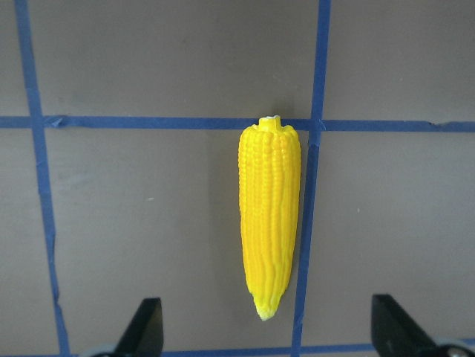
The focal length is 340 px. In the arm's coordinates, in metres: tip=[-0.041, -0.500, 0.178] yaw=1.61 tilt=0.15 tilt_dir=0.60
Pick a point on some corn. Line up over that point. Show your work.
Corn: at (269, 224)
Spot straight below the gripper: (242, 215)
Offset right in the picture ≈ 0.020 m
Offset up in the picture ≈ -0.004 m
Picture right, in the arm's axes = (cos(yaw), sin(yaw)) = (cos(1.61), sin(1.61)) = (-0.039, 0.999)
Picture up, in the arm's axes = (-sin(yaw), cos(yaw)) = (-0.999, -0.039)
Move = offset right * picture right + offset up * picture up = 0.020 * (-0.039, 0.999) + (-0.004) * (-0.999, -0.039) = (0.003, 0.020) m
New position = tip + move = (-0.041, -0.500) + (0.003, 0.020) = (-0.038, -0.480) m
Length of the move = sqrt(0.003^2 + 0.020^2) = 0.02022 m
Lined up before the move (within 0.02 m)? 0.02022 >= 0.02, so no
